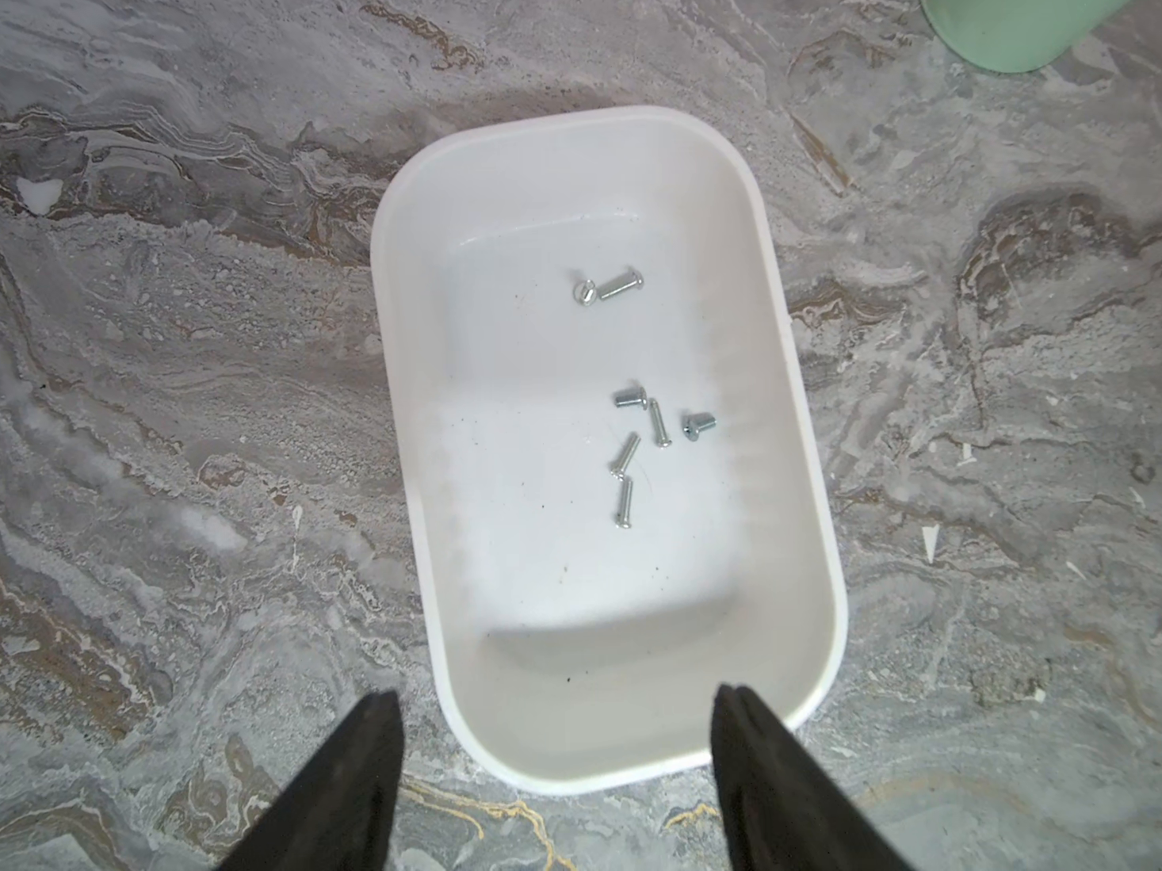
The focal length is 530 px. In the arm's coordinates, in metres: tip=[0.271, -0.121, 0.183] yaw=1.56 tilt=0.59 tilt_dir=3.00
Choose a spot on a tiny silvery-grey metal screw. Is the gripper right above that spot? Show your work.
Tiny silvery-grey metal screw: at (630, 278)
Going straight down, the gripper lands at: (529, 558)
Gap right in the image: about 0.053 m
Gap up in the image: about 0.131 m
Image right, in the arm's axes = (cos(yaw), sin(yaw)) = (cos(1.56), sin(1.56)) = (0.011, 1.000)
Image up, in the arm's axes = (-sin(yaw), cos(yaw)) = (-1.000, 0.011)
Move = gap right * image right + gap up * image up = 0.053 * (0.011, 1.000) + 0.131 * (-1.000, 0.011) = (-0.130, 0.054) m
Target = tip + move = (0.271, -0.121) + (-0.130, 0.054) = (0.141, -0.067) m
Distance to move = sqrt((-0.130)^2 + 0.054^2) = 0.141 m
Lined up (within 0.02 m)? 0.141 >= 0.02, so no
